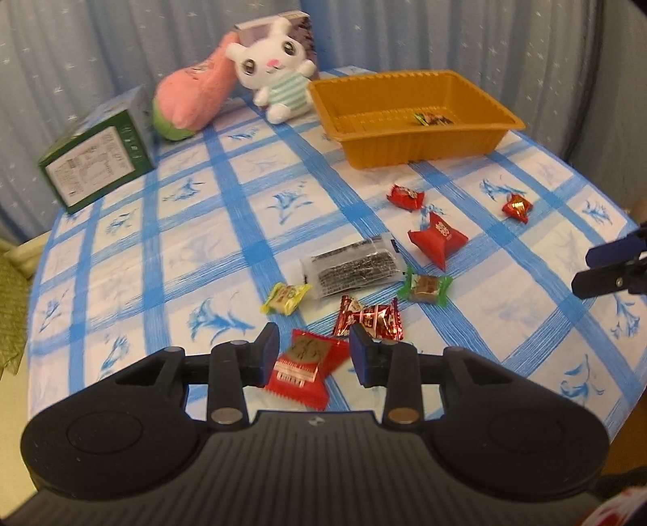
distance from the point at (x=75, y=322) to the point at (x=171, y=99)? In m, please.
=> 0.416 m
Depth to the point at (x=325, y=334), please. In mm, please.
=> 237 mm
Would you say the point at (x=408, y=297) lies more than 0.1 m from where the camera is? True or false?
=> true
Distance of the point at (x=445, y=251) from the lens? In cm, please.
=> 24.9 cm
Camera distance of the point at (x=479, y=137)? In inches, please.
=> 13.0 in
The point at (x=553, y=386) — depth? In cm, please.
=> 16.9 cm
